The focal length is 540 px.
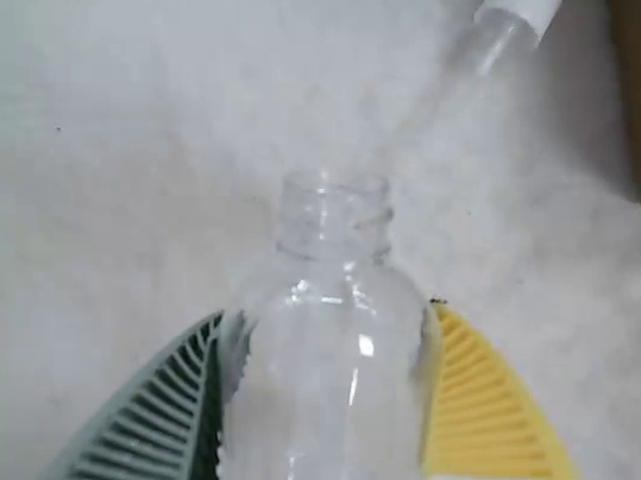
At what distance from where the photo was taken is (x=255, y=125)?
0.193 meters

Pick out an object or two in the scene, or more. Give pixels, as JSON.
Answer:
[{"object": "uncapped bottle", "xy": [334, 221]}]

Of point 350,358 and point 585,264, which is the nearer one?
point 350,358

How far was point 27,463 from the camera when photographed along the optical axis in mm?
196

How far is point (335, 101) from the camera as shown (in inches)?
7.57

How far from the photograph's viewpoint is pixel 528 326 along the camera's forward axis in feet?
0.622

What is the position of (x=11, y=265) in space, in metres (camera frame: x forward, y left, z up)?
(0.197, 0.115, -0.010)

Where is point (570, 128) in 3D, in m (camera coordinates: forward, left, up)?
(0.189, -0.086, 0.038)

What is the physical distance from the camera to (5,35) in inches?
7.80

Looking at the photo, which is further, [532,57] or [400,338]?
[532,57]

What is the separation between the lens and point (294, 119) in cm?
19.3

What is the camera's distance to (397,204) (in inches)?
7.52

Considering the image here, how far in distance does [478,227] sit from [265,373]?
107mm

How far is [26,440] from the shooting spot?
0.196m

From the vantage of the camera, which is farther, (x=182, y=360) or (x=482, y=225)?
(x=482, y=225)

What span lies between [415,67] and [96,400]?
0.167 metres

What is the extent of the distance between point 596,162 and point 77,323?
193mm
